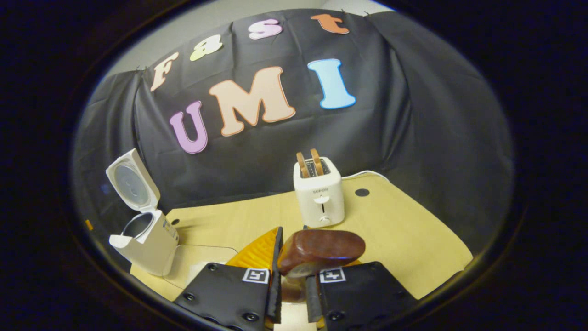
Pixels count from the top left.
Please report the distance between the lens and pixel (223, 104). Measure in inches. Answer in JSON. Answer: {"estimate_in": 22.8}
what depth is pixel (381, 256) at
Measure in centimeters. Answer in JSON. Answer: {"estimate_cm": 25.3}
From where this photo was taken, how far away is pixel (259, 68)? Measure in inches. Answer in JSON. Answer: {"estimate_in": 20.7}
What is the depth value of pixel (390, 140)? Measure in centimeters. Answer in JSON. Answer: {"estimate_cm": 62.9}
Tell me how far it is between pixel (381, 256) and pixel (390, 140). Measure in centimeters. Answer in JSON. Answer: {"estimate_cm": 62.5}
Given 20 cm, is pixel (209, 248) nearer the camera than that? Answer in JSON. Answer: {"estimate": false}
